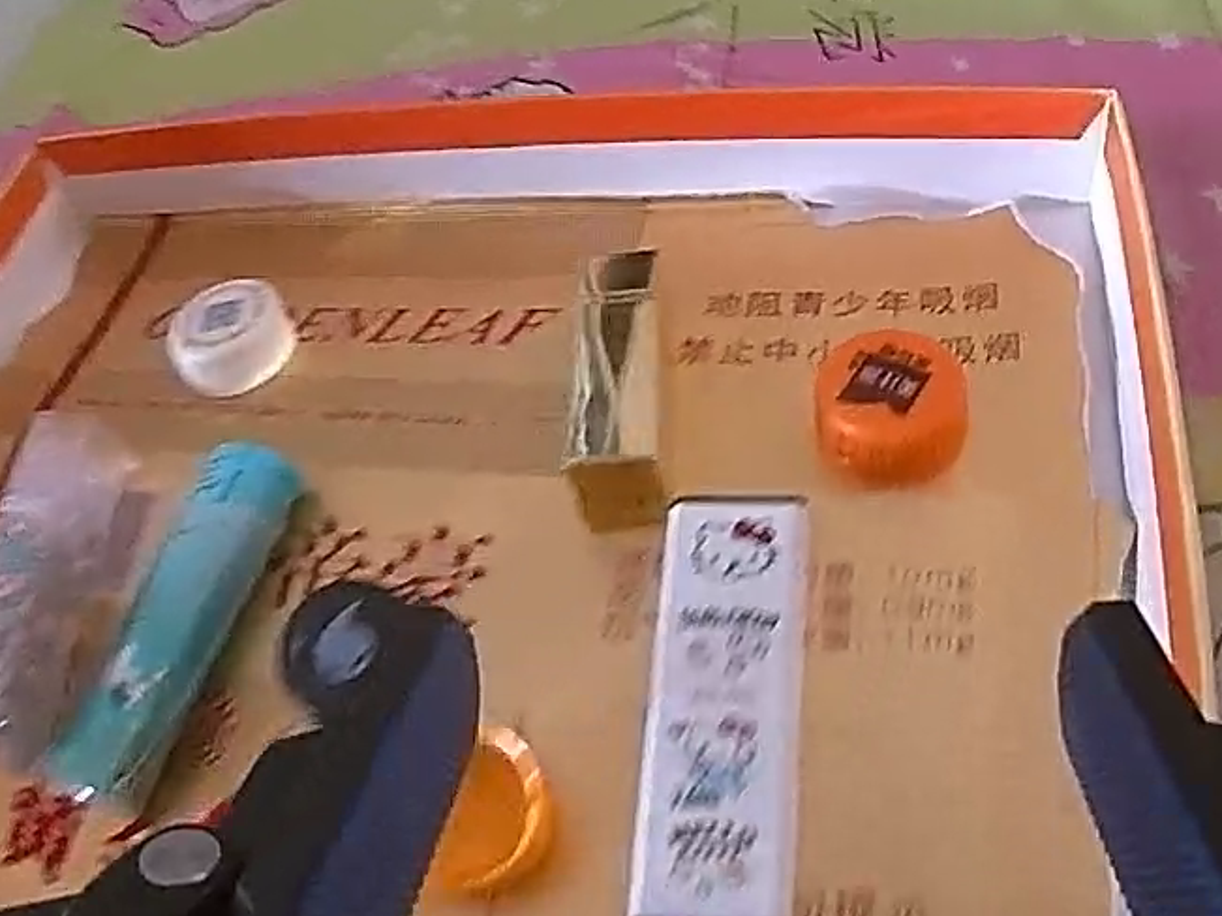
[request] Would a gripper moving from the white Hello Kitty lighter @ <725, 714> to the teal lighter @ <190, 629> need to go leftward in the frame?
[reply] Yes.
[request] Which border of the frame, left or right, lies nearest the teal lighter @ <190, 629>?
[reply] Left.
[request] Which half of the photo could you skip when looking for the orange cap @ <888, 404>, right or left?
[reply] Left.
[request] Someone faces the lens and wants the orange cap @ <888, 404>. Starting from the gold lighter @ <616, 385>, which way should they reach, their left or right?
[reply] Left.
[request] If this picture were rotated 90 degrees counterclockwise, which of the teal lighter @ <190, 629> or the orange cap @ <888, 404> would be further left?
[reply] The orange cap.
